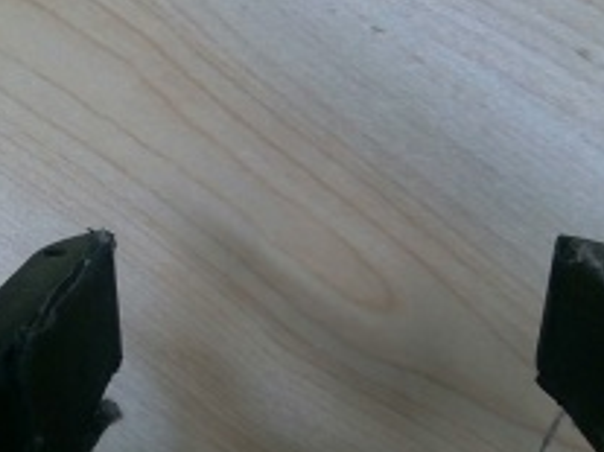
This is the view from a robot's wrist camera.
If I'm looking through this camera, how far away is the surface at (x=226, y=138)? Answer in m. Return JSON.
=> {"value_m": 0.124}
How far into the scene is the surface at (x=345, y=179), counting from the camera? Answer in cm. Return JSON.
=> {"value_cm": 12.4}
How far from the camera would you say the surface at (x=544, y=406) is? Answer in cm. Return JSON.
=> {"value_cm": 12.4}
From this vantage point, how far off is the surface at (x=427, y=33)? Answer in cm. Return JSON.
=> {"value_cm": 12.5}
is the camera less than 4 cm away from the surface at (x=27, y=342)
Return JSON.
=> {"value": false}
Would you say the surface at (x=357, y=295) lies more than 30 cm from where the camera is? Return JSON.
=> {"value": false}
